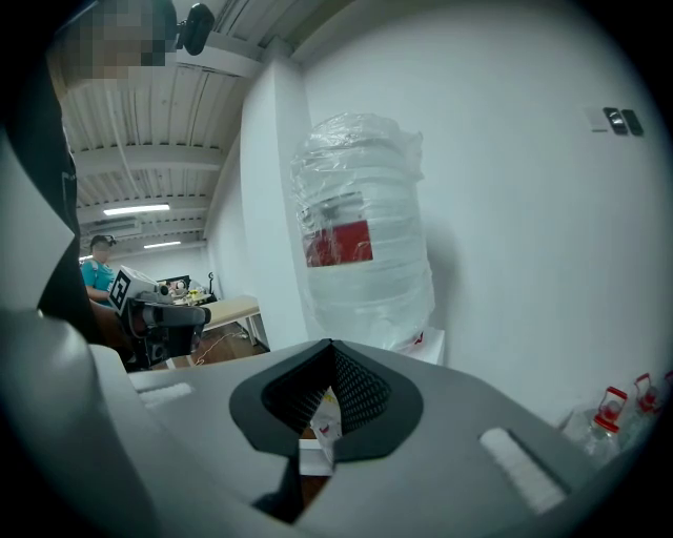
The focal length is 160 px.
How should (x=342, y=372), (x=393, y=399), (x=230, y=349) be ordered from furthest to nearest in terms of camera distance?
(x=230, y=349), (x=342, y=372), (x=393, y=399)

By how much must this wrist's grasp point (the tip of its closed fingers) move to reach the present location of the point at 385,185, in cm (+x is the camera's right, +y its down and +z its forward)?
(7.8, -17.0, 10.6)

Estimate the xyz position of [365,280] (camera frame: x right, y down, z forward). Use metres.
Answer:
(0.044, 0.022, 0.240)

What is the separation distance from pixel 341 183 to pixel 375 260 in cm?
12.9

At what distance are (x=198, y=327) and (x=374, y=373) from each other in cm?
28.0

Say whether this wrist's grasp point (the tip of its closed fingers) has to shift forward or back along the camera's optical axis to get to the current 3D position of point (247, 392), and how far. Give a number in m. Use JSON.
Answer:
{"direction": "back", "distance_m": 0.056}

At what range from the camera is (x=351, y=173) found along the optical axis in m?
0.219

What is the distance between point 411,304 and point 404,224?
131 mm

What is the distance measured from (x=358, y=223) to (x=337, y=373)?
192 mm

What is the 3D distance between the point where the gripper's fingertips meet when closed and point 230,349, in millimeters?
2938

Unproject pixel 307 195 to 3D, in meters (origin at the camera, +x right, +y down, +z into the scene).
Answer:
(-0.050, -0.122, 0.263)

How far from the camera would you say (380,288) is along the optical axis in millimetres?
235

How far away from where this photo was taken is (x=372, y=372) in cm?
6.5

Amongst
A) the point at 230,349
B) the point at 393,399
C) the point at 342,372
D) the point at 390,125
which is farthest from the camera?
the point at 230,349

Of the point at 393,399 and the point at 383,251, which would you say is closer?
the point at 393,399

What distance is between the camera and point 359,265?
9.36 inches

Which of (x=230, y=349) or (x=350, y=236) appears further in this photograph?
(x=230, y=349)

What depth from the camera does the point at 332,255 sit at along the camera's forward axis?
25.8cm

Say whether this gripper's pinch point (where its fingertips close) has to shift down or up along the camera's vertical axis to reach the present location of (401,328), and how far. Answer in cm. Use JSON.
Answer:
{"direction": "down", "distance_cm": 5.3}

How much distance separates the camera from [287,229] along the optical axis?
596 mm

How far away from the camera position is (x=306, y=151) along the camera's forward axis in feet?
0.841

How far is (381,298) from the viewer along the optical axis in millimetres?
238

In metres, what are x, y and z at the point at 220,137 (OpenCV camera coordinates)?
(-1.626, -1.810, 1.562)

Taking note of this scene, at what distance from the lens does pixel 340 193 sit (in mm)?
232

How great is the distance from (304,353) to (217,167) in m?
3.006

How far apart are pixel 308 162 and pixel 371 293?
9.94 inches

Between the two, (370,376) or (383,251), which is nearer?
(370,376)
